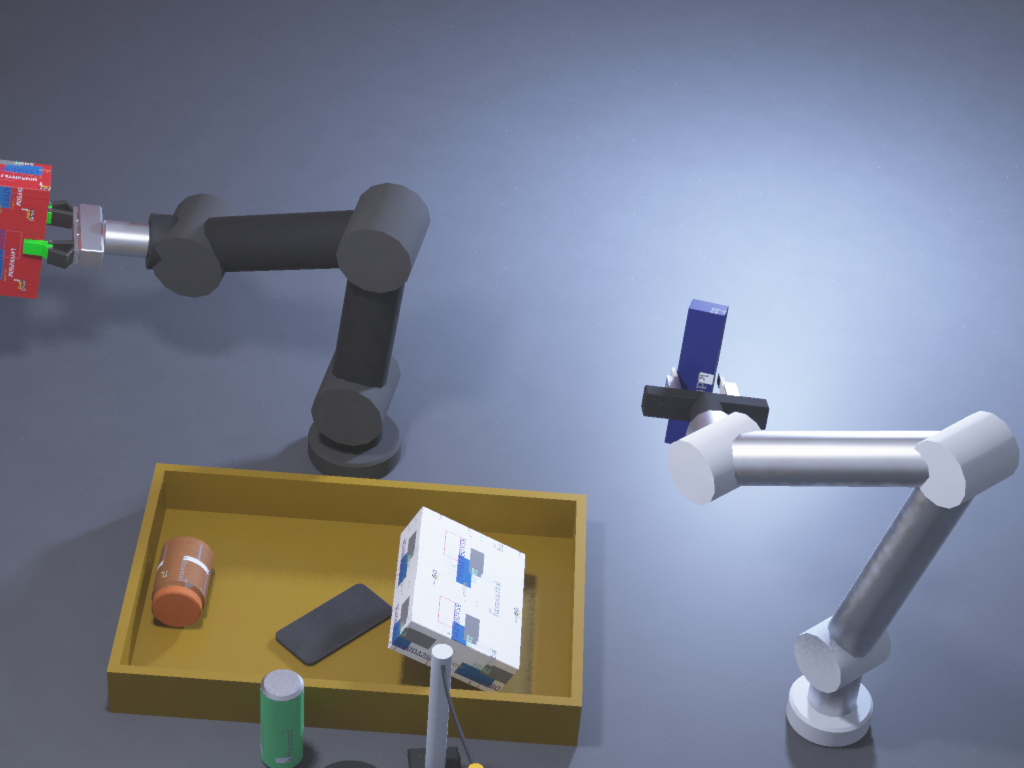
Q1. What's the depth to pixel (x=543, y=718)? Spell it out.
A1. Three hundred one centimetres.

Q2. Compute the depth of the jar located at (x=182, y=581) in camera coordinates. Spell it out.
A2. Three hundred twelve centimetres.

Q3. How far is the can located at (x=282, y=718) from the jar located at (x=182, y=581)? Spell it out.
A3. Thirty centimetres.

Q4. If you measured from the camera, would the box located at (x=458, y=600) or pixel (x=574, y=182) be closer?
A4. The box located at (x=458, y=600).

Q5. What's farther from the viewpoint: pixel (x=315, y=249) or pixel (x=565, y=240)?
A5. Pixel (x=565, y=240).

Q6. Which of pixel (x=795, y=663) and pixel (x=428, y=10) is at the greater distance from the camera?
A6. Pixel (x=428, y=10).

